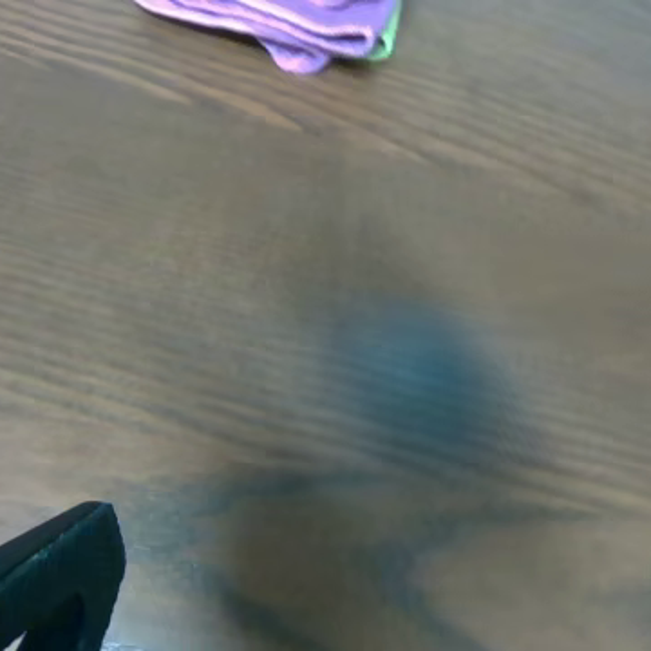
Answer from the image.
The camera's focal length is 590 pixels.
- remaining TCP advance to the cloth located at <311, 29>: 277 millimeters
- required vertical gripper shift to the cloth located at <311, 29>, wrist frame: 77 millimeters up
- lateral gap from the jaws to the cloth located at <311, 29>: 39 millimeters to the left
